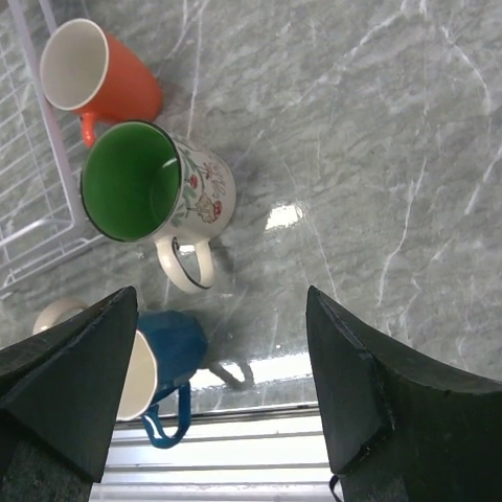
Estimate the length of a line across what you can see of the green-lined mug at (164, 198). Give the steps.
Actual size ~ 13.6 cm
Edge pixels: (93, 148), (216, 235)
Size in the image = sqrt((216 - 93)**2 + (235 - 148)**2) = 151 px
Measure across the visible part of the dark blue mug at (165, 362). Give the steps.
Actual size ~ 11.2 cm
Edge pixels: (149, 438), (177, 312)
Size in the image = sqrt((177 - 149)**2 + (438 - 312)**2) = 129 px
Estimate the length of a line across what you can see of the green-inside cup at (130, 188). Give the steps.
Actual size ~ 9.8 cm
Edge pixels: (130, 121), (130, 241)
Size in the image = 241 - 121 = 120 px
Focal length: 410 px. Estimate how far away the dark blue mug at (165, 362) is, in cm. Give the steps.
Distance from the camera = focal length * actual size / size in the image = 410 * 11.2 / 129 = 35.6 cm
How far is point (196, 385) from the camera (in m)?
0.433
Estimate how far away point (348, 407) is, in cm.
9.3
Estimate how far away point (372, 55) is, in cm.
36.5
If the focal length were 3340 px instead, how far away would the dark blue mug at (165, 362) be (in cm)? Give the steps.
Distance from the camera = focal length * actual size / size in the image = 3340 * 11.2 / 129 = 290.0 cm
